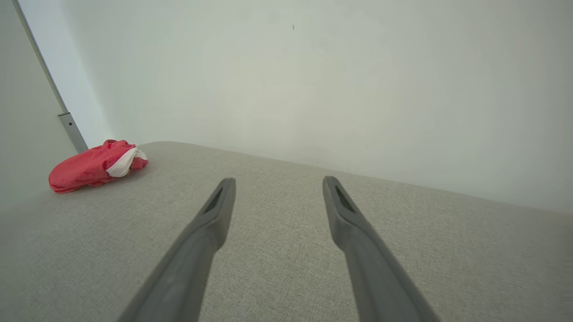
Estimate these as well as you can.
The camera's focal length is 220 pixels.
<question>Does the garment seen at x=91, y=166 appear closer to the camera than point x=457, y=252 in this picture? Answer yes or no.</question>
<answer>No</answer>
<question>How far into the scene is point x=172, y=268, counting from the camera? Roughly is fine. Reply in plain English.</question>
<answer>About 0.06 metres.</answer>
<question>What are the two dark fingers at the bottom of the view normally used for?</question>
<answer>Gripping and holding objects</answer>
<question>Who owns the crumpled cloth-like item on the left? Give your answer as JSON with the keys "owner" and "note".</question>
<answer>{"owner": null, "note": "can't tell from the photo"}</answer>
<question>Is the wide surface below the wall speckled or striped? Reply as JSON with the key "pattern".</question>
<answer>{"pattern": "speckled"}</answer>
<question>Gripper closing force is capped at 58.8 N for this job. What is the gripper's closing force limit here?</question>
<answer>58.8 N</answer>
